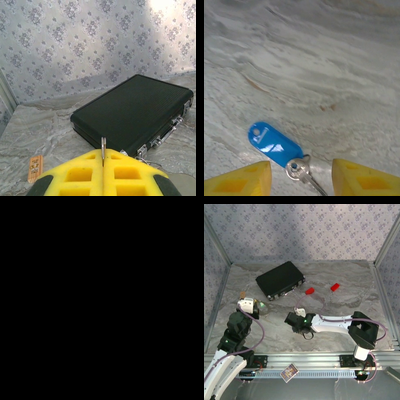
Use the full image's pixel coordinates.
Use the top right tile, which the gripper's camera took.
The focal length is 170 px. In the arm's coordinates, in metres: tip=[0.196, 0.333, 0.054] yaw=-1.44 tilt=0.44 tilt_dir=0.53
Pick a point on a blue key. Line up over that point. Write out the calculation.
Blue key: at (274, 144)
Spot straight below the gripper: (310, 147)
Offset right in the picture ≈ -0.028 m
Offset up in the picture ≈ 0.004 m
Picture right, in the arm's axes = (cos(yaw), sin(yaw)) = (cos(-1.44), sin(-1.44)) = (0.130, -0.991)
Picture up, in the arm's axes = (-sin(yaw), cos(yaw)) = (0.991, 0.130)
Move = offset right · picture right + offset up · picture up = -0.028 · (0.130, -0.991) + 0.004 · (0.991, 0.130) = (0.000, 0.028) m
Goal = tip + move = (0.196, 0.333) + (0.000, 0.028) = (0.196, 0.361) m
Length of the move = √(0.000² + 0.028²) = 0.028 m
Already lined up (within 0.02 m)? 0.028 ≥ 0.02, so no
